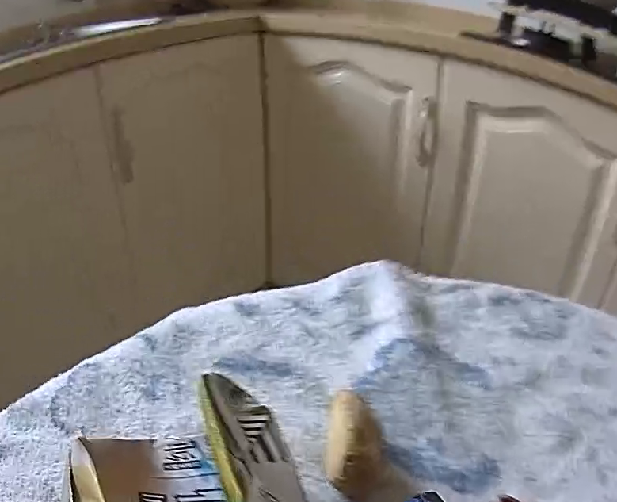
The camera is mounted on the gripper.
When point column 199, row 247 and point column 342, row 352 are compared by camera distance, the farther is point column 199, row 247.
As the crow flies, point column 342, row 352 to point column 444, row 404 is 48 mm.
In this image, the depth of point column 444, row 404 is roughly 182 mm.
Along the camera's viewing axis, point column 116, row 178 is 800 mm out.
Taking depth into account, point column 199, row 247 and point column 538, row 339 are 877 mm apart.
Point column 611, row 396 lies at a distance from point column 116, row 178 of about 783 mm.
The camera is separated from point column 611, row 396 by 190 mm.
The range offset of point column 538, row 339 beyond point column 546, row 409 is 38 mm.
